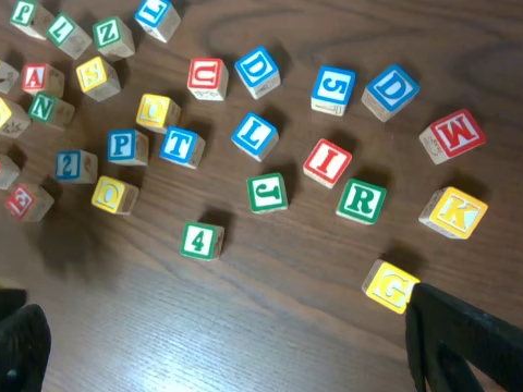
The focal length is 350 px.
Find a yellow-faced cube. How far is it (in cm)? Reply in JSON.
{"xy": [388, 284], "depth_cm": 27.1}
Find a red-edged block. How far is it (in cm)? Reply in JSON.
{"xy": [325, 164], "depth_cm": 29.3}
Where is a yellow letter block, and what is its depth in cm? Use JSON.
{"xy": [114, 196], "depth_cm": 34.1}
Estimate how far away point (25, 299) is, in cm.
32.3
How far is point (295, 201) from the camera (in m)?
0.326
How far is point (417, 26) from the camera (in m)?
0.314
